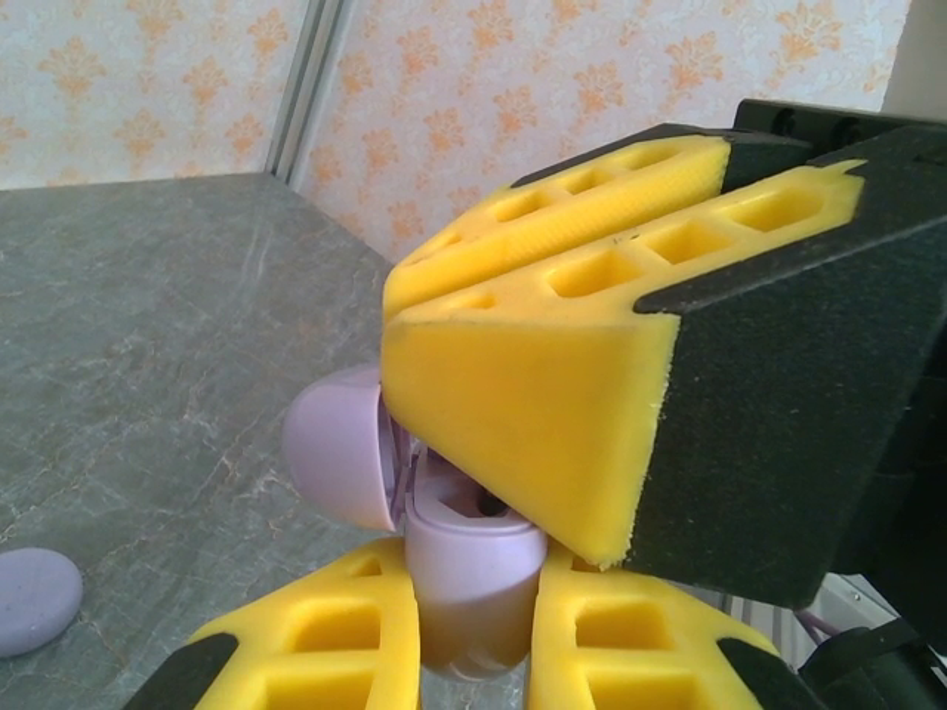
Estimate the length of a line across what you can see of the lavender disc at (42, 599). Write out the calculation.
Actual size ≈ 4.4 cm
Edges: (42, 549), (42, 645)
Size in pixels = 645 - 549 = 96 px
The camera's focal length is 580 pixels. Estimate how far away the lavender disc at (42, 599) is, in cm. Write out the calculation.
Depth = focal length · actual size / size in pixels = 580 · 4.4 / 96 = 26.6 cm
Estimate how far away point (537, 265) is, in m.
0.08
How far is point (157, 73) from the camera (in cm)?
58.8
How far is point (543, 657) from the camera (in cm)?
6.4
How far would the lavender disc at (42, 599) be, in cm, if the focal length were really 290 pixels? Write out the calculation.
Depth = focal length · actual size / size in pixels = 290 · 4.4 / 96 = 13.3 cm
